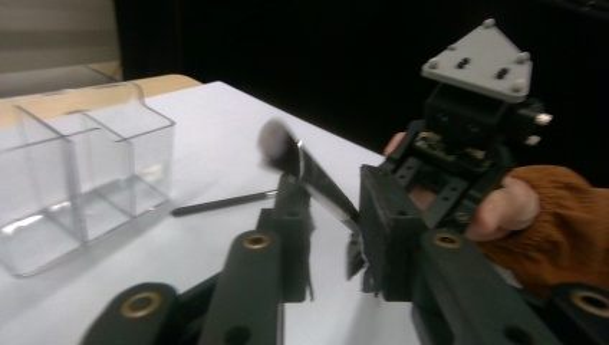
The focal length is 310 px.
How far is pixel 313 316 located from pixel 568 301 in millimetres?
217

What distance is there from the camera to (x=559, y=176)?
0.27 metres

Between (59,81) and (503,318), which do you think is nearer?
(503,318)

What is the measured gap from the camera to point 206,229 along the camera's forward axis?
29.2cm

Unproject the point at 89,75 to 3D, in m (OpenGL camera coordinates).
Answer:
(-0.970, 0.440, -1.393)

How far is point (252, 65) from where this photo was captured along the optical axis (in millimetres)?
1157

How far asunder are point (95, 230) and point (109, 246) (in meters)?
0.02

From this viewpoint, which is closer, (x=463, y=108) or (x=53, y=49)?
(x=463, y=108)

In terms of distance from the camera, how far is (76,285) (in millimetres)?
217

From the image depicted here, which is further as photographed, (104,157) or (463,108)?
(104,157)

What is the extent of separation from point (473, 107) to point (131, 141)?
0.764 ft

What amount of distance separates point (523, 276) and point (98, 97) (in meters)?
0.40

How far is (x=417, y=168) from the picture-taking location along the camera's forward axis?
20.2cm

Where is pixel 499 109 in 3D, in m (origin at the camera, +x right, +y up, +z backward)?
(0.105, 0.034, -0.168)

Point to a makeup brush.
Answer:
[309,173]

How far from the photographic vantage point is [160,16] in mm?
1219

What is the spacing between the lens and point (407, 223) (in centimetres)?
7.4

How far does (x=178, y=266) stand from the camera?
0.25 metres
